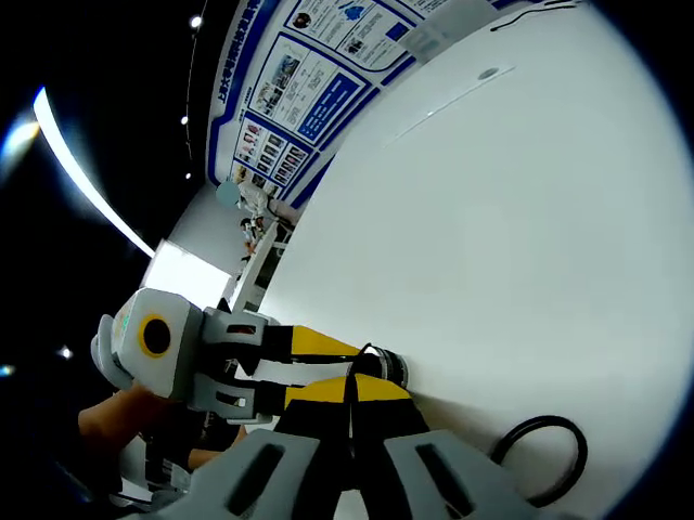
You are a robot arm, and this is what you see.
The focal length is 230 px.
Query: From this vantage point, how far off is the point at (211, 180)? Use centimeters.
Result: Its depth is about 366.1 cm.
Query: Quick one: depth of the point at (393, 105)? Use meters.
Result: About 0.561 m.
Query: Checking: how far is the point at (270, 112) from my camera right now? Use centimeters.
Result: That's 209.1 cm.
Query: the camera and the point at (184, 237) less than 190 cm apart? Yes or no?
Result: No.
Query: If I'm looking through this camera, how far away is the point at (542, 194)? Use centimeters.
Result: Roughly 9.8 cm from the viewpoint.
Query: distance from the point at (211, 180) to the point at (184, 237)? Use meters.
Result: The distance is about 1.234 m.
